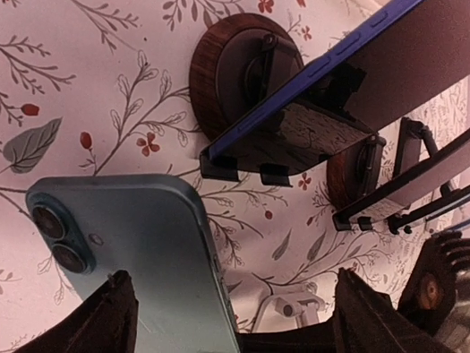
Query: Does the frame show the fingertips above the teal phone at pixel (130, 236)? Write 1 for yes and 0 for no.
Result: 0
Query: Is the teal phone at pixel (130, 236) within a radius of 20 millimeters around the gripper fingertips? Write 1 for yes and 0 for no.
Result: 0
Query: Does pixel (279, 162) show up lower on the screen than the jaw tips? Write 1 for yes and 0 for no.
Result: 0
